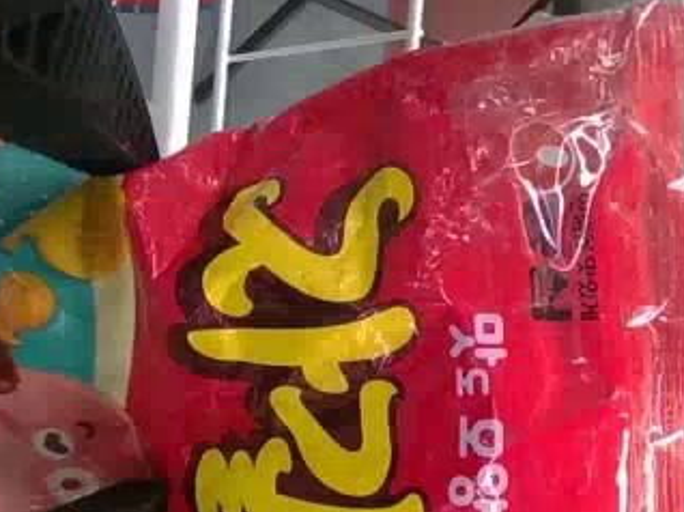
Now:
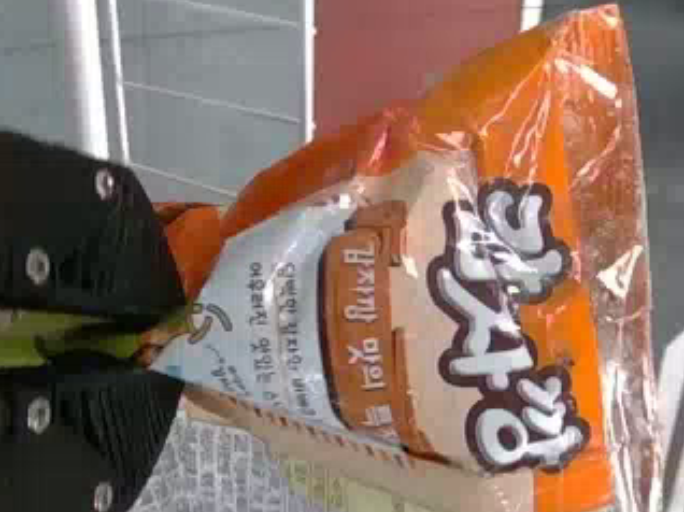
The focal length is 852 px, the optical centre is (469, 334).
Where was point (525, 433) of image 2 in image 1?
out of view
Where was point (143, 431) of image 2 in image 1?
moved
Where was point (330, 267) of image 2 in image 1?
moved
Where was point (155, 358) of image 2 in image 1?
moved
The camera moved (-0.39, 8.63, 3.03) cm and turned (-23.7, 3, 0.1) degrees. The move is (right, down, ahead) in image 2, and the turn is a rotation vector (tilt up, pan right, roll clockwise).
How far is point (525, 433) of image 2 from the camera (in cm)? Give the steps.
Same point in image 1: out of view, so can't triangulate
Depth ~ 15.5 cm
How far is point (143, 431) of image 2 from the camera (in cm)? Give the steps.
Same point in image 1: it moved, so can't triangulate
Depth ~ 16.5 cm
